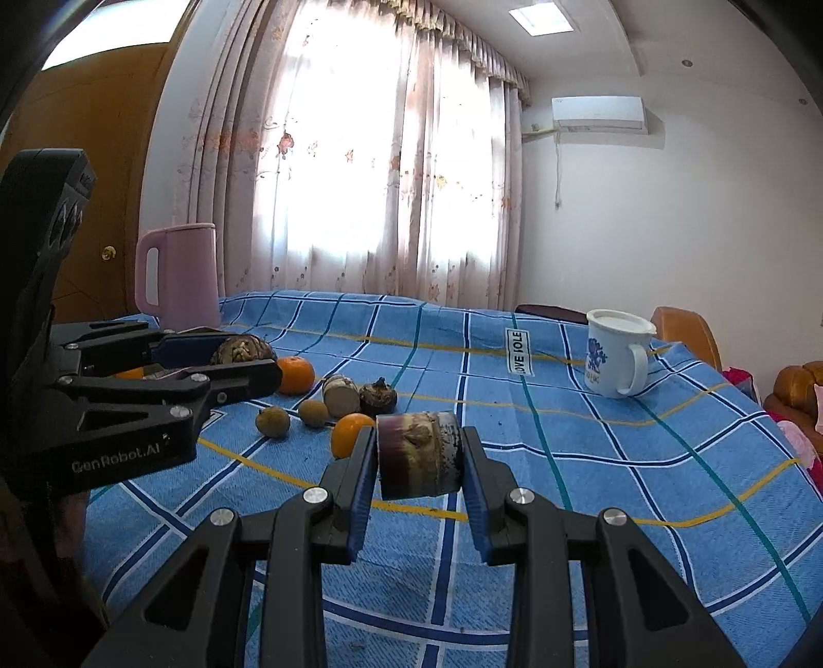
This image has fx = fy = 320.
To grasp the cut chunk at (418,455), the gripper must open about 2.9cm.
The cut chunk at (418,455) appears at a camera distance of 10.3cm.
